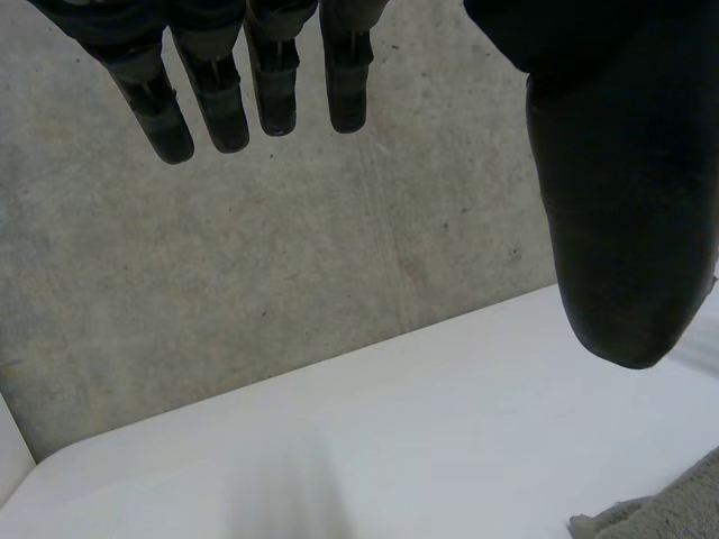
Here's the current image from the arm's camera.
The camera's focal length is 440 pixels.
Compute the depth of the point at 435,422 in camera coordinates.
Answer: Its depth is about 48.7 centimeters.
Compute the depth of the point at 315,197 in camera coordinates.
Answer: Its depth is about 64.4 centimeters.
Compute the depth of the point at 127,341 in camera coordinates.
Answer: Its depth is about 61.9 centimeters.
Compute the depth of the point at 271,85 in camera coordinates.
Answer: Its depth is about 14.0 centimeters.
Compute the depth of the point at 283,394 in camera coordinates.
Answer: Its depth is about 61.5 centimeters.
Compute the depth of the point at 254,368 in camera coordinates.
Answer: Its depth is about 66.9 centimeters.
